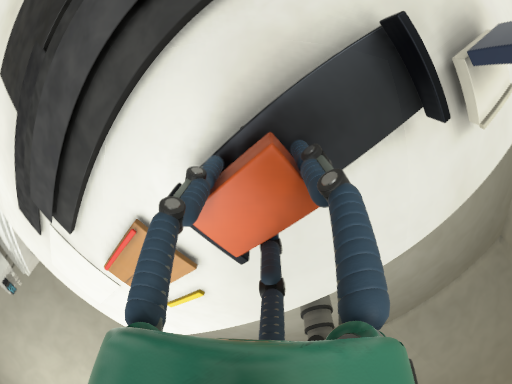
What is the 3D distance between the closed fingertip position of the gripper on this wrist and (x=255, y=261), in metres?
0.163

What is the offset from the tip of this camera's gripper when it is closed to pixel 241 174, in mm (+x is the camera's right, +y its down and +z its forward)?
(-14, -4, -41)

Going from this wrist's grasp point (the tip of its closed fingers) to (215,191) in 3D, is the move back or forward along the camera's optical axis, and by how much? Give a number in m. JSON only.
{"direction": "back", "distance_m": 0.033}

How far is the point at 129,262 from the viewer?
28.8 centimetres

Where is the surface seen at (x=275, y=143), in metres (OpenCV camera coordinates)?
(0.012, -0.031, 0.122)

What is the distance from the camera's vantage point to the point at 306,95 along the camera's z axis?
14.0 centimetres

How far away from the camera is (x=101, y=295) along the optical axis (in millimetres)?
438

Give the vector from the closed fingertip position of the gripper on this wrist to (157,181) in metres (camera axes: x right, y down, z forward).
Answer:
(-0.125, -0.006, 0.051)

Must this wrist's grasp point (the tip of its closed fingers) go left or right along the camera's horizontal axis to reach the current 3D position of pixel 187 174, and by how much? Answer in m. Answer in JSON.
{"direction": "left", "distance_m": 0.051}

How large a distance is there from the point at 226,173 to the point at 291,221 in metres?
0.061

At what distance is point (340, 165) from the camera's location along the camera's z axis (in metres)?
0.169

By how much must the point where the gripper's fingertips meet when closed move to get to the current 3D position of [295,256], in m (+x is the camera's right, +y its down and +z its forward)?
(0.055, 0.104, 0.109)

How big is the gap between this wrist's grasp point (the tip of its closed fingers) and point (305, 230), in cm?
11.8

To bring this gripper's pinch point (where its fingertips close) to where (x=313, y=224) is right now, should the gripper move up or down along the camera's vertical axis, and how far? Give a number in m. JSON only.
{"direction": "down", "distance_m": 0.050}

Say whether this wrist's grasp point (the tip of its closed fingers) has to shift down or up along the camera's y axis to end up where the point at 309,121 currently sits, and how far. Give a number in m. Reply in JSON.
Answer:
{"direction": "up", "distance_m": 0.051}

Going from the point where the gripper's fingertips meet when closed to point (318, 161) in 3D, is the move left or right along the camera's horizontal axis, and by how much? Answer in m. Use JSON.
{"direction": "right", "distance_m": 0.033}

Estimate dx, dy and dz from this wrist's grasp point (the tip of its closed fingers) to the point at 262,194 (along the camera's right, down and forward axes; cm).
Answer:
(0.0, 0.9, -3.4)

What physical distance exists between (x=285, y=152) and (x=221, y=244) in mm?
91

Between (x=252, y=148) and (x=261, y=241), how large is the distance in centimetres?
7.4

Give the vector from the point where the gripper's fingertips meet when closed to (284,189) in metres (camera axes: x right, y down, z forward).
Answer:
(0.015, 0.006, -0.036)
